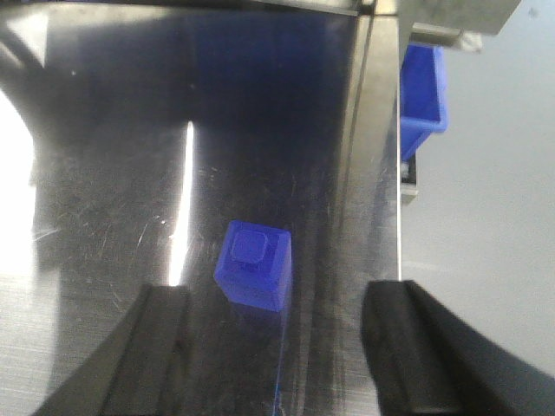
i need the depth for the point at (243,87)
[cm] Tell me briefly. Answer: The camera is separated from the point at (243,87) by 44.7 cm.
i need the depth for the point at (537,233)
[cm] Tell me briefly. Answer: The camera is separated from the point at (537,233) by 122.6 cm.
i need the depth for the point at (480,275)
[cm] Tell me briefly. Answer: The camera is separated from the point at (480,275) by 117.2 cm.
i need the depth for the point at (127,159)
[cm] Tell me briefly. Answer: The camera is separated from the point at (127,159) by 40.9 cm.
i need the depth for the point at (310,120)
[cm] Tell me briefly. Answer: The camera is separated from the point at (310,120) by 42.4 cm.
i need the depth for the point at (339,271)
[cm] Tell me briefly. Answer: The camera is separated from the point at (339,271) by 35.2 cm.
